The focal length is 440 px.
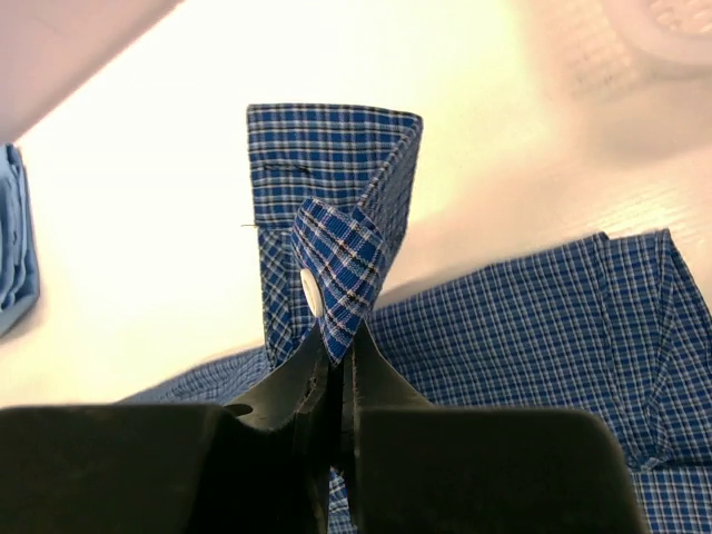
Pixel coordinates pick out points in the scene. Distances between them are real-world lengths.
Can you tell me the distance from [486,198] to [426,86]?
0.325 ft

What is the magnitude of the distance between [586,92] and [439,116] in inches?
3.81

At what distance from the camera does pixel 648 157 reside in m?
0.265

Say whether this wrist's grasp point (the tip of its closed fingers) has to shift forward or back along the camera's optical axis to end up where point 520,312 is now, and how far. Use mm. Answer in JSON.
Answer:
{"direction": "forward", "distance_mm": 136}

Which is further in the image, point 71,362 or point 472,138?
point 71,362

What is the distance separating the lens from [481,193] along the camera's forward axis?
0.306 metres

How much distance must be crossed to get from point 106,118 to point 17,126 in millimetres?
148

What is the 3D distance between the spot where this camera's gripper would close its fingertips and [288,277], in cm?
4.1

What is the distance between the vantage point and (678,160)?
259 mm

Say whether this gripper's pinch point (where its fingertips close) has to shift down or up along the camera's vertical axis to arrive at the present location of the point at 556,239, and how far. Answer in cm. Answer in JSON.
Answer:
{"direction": "up", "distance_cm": 3.9}

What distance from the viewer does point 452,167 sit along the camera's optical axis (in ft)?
1.036

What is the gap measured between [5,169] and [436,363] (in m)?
0.567

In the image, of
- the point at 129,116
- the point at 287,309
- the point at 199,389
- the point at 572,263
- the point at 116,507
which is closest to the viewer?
the point at 116,507

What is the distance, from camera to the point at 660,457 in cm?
25.0

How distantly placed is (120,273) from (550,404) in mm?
416

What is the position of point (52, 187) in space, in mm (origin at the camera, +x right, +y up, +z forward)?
(-360, 98, 513)

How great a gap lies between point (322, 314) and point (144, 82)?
1.488 ft

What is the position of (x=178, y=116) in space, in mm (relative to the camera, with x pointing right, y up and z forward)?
(-179, 153, 435)

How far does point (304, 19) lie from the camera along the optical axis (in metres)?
0.380

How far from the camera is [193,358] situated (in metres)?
0.403

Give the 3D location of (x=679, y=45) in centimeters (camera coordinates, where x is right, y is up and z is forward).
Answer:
(19.3, 13.5, 26.1)

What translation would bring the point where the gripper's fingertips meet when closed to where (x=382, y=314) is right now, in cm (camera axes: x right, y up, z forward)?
(2.3, -1.3, 17.4)

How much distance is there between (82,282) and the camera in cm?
47.8

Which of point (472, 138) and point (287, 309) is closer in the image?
point (287, 309)

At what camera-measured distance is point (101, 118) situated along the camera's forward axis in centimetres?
48.5

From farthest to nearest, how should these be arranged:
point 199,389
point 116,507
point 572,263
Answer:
point 199,389 > point 572,263 > point 116,507

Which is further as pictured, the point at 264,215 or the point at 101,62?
the point at 101,62
